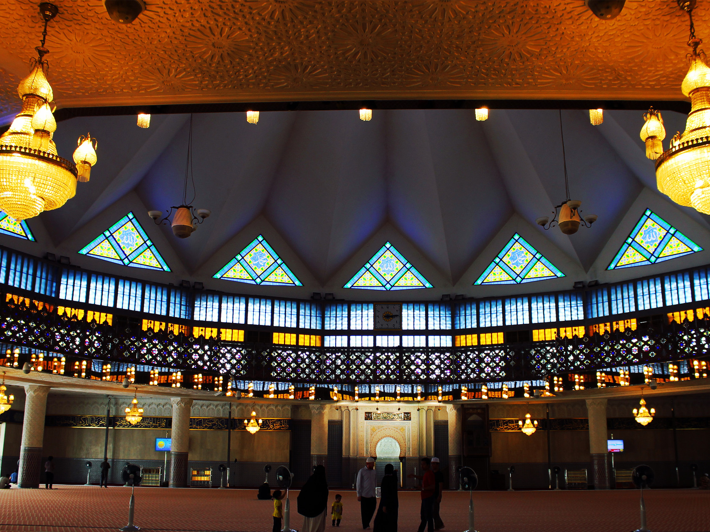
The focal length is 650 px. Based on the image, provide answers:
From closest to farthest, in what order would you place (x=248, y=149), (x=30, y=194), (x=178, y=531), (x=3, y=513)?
(x=30, y=194), (x=178, y=531), (x=3, y=513), (x=248, y=149)

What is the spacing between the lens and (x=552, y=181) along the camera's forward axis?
1115 inches

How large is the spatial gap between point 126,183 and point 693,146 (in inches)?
995

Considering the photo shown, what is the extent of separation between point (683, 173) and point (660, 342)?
20509mm

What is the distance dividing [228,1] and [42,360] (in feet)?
65.2

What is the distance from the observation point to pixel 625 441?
3061 cm

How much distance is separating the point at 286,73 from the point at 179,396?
2410cm

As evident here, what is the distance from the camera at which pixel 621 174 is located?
2835 centimetres

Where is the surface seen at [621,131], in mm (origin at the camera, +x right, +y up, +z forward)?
(10631, 5358, 25589)

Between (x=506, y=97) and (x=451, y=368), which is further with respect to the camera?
(x=451, y=368)

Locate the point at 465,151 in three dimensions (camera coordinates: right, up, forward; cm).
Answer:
(499, 517, 2901)

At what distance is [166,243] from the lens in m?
31.0

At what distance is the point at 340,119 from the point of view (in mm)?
27907

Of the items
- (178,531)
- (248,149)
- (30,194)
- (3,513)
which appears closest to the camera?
(30,194)

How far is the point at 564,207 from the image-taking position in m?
19.1

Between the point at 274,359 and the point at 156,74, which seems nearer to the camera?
the point at 156,74

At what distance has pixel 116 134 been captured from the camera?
2555 centimetres

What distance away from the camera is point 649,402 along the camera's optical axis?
30.3 meters

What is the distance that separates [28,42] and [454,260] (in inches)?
1052

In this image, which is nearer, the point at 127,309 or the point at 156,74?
the point at 156,74

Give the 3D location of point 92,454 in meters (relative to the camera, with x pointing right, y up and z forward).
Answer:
(-12.78, -9.16, 31.65)

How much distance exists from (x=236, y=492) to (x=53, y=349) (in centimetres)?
869

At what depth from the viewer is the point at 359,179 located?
30391 mm
